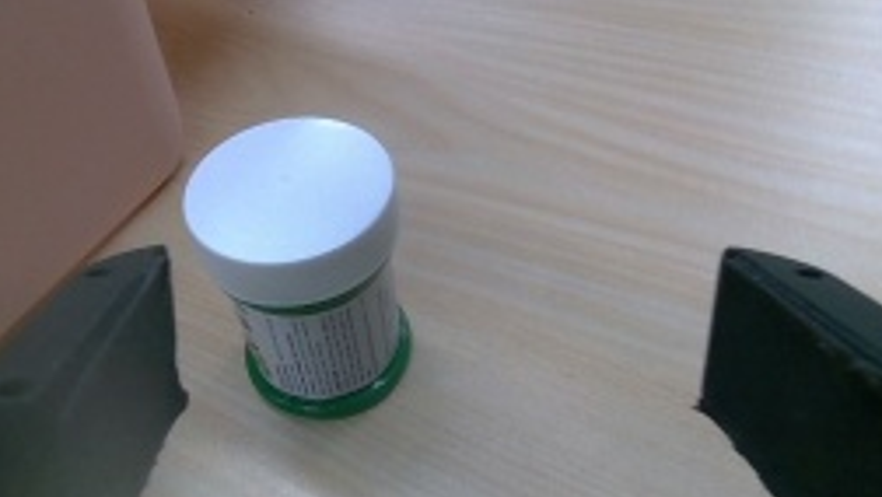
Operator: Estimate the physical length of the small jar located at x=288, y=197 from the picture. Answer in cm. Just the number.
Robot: 6.4
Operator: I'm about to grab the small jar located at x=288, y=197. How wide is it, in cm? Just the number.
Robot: 3.2
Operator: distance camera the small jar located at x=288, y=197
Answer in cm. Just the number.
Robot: 13.9
